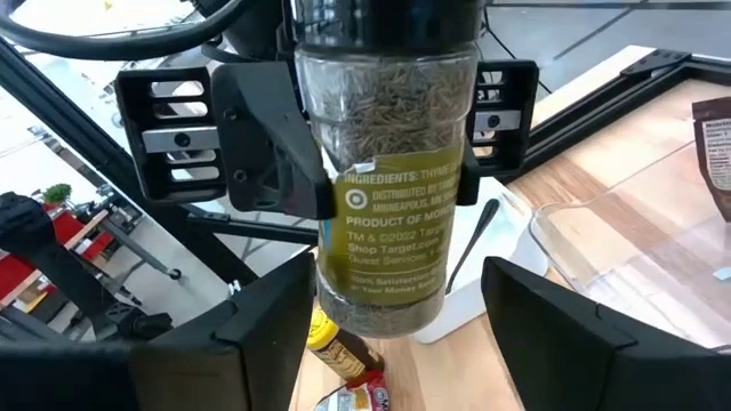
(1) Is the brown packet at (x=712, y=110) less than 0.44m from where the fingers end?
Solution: yes
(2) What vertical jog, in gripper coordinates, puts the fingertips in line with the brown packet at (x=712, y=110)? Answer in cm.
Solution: It's 2.5cm up.
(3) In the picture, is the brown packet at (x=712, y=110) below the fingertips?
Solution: No.
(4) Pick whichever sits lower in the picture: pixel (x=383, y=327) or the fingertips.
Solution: In the picture, pixel (x=383, y=327) appears lower than the fingertips.
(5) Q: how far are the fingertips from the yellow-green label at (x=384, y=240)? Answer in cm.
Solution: That's about 1.7cm.
